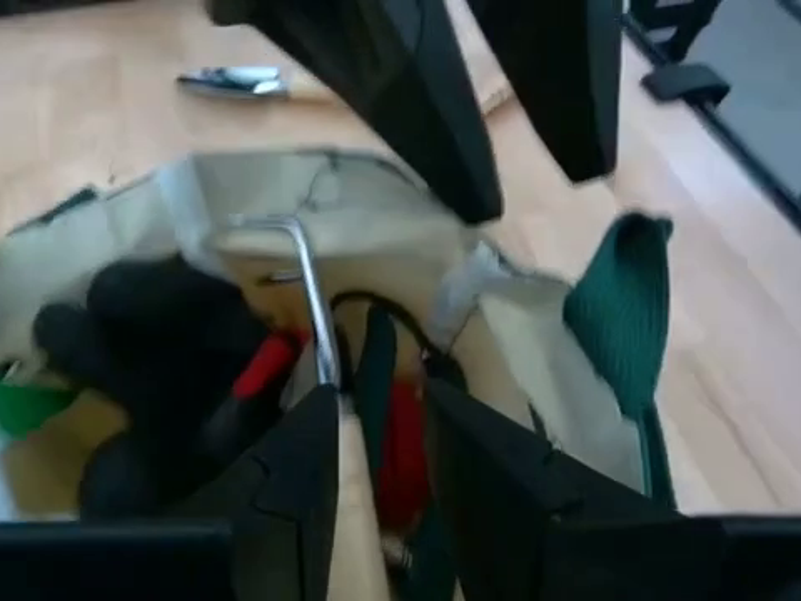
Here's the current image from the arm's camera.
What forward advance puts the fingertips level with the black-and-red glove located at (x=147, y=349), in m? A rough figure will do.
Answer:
Around 0.04 m.
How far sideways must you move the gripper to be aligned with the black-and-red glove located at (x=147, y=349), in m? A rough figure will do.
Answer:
Left by 0.06 m.
